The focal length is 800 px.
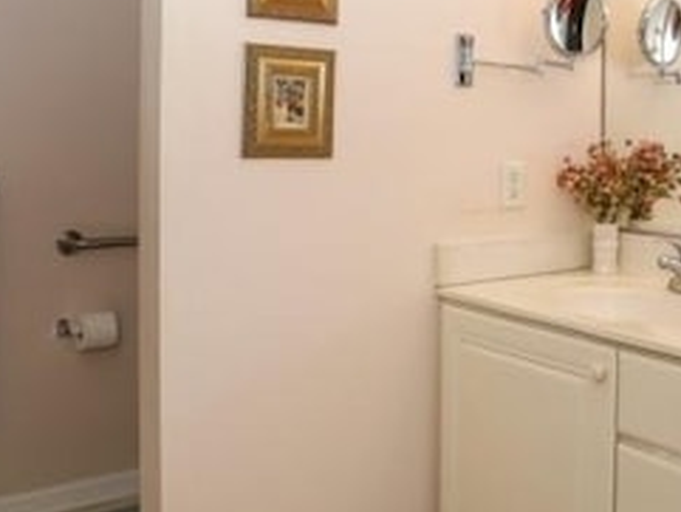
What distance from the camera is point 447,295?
5.98 ft

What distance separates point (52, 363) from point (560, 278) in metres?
1.71

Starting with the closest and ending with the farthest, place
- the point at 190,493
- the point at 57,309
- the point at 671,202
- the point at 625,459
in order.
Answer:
the point at 625,459 < the point at 190,493 < the point at 671,202 < the point at 57,309

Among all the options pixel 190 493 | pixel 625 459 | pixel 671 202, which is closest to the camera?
pixel 625 459

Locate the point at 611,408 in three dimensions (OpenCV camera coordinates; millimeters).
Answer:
(492, 272, 1412)

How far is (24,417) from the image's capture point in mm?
2777

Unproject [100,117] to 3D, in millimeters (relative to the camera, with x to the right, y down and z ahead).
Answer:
(-775, -471, 2751)

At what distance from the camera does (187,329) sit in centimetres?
160

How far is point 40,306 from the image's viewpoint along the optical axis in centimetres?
275

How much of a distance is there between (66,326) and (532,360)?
1714mm

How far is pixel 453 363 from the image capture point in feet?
5.96

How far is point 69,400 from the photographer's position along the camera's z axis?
284 cm

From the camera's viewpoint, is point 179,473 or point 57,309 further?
point 57,309

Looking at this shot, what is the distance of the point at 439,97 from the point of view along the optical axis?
181 centimetres

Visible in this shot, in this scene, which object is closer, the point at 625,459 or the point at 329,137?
the point at 625,459

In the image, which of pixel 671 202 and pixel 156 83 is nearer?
pixel 156 83

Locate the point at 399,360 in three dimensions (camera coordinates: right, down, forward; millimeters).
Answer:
(145, 231, 1844)

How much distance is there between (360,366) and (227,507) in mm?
378

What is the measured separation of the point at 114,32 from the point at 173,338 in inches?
60.1

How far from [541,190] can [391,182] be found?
460 mm

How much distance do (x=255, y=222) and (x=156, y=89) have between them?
12.5 inches

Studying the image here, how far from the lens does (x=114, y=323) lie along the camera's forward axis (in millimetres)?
2746

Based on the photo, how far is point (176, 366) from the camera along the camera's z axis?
1.60 meters
